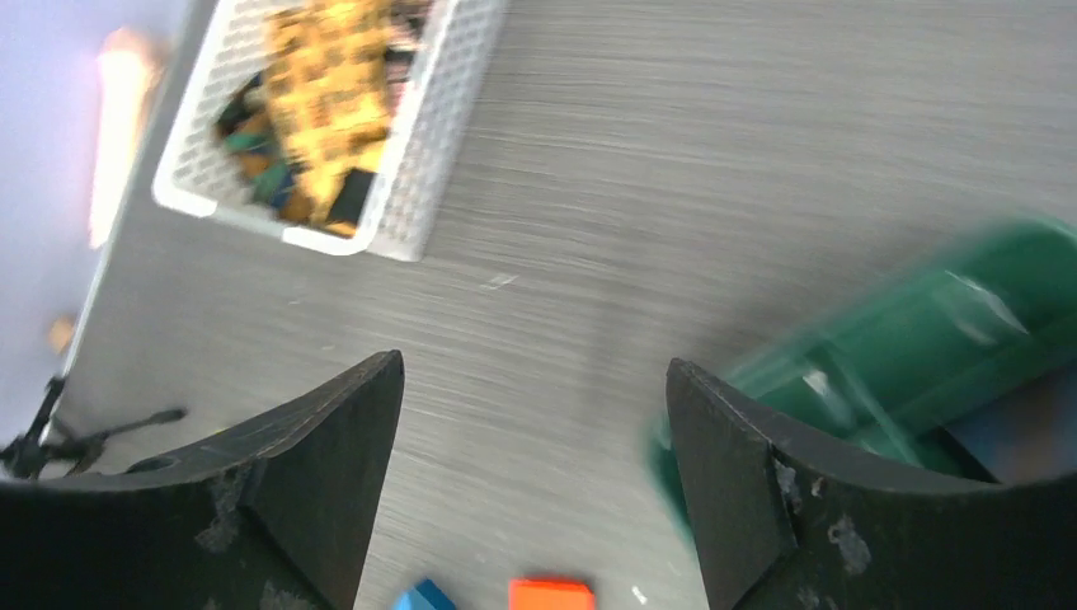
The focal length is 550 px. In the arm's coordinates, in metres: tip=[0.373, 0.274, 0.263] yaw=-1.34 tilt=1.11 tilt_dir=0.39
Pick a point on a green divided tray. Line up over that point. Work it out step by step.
Green divided tray: pixel (963, 329)
Where the gripper would land: (645, 400)
Gap right in the image ≈ 0.177 m
Gap up in the image ≈ 0.035 m
Image right, in the arm's axes = (cos(yaw), sin(yaw)) = (cos(-1.34), sin(-1.34)) = (0.229, -0.973)
Image up, in the arm's axes = (-sin(yaw), cos(yaw)) = (0.973, 0.229)
Move = gap right · image right + gap up · image up = 0.177 · (0.229, -0.973) + 0.035 · (0.973, 0.229) = (0.075, -0.164) m
New position = tip + move = (0.373, 0.274) + (0.075, -0.164) = (0.448, 0.110) m
Length of the move = √(0.075² + (-0.164)²) = 0.180 m
Already lined up (within 0.02 m)? 0.180 ≥ 0.02, so no
